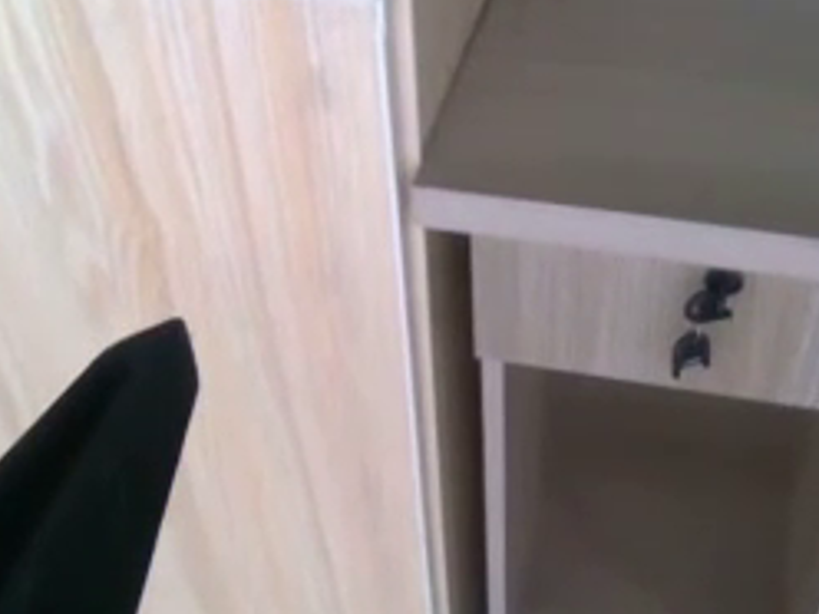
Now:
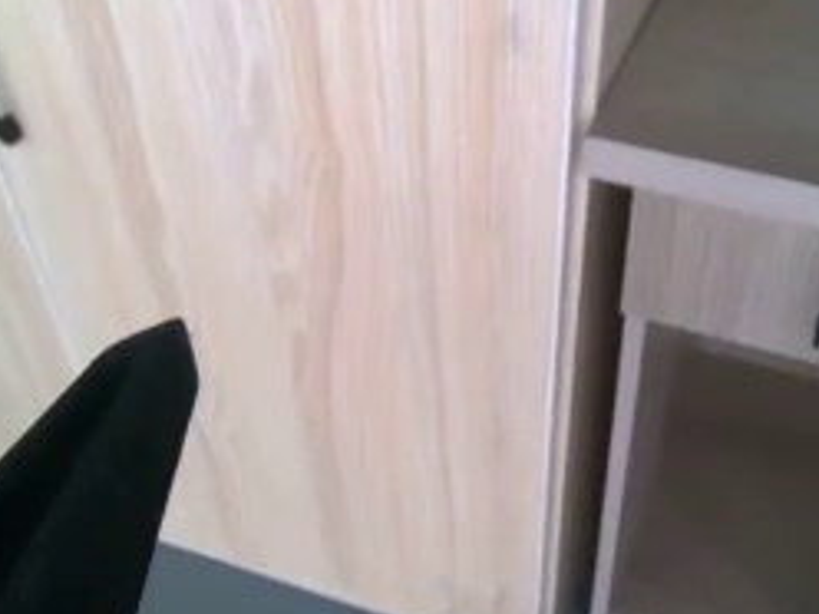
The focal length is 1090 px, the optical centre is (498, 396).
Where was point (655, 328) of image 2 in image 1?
[513, 369]
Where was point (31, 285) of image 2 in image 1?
out of view
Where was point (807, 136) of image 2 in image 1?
[641, 164]
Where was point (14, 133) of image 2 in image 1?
out of view
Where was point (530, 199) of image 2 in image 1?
[364, 254]
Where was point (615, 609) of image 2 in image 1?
out of view
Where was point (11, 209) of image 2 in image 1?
out of view
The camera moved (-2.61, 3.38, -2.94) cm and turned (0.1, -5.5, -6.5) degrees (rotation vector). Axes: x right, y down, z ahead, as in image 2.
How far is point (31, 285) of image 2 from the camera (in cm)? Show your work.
Match in image 1: out of view, so can't triangulate
Depth ≈ 88.2 cm
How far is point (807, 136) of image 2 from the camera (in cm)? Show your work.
Match in image 1: (641, 164)
Lens distortion: small
Corrected for the turn = (641, 164) rotated by (-0.1, 5.5, 6.5) degrees = (775, 186)
Disparity in y = 186 − 136 = 50 px
Pixels from centre = 186 − 396 = -210 px
Depth = (focal length × move down − pixels from centre × move ahead) ÷ disparity = (1090 × 3.38 − (-210) × (-2.94)) ÷ 50 = (3684.2 − 617.4) ÷ 50 = 3066.8 ÷ 50 = 61.3 cm
